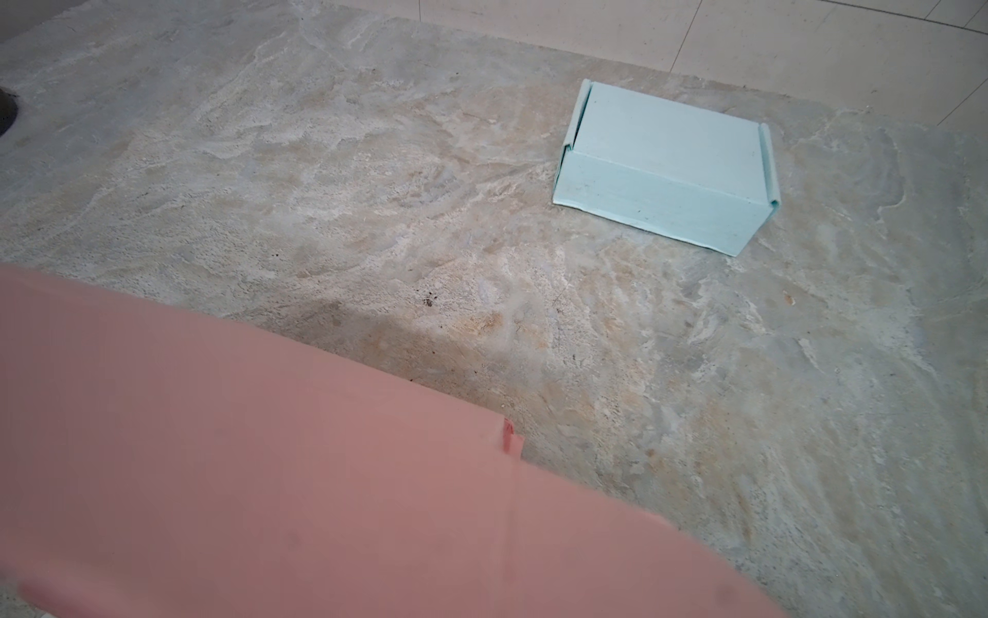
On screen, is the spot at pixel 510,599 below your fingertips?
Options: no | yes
yes

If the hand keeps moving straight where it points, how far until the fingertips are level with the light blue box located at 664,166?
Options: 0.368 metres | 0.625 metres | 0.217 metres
0.217 metres

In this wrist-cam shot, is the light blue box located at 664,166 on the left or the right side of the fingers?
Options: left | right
right

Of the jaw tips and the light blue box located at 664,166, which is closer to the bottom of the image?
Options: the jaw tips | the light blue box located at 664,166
the jaw tips

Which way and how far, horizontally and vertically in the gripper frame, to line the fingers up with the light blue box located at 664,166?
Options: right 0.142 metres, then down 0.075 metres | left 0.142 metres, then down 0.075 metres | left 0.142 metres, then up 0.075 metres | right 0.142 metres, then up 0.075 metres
right 0.142 metres, then up 0.075 metres

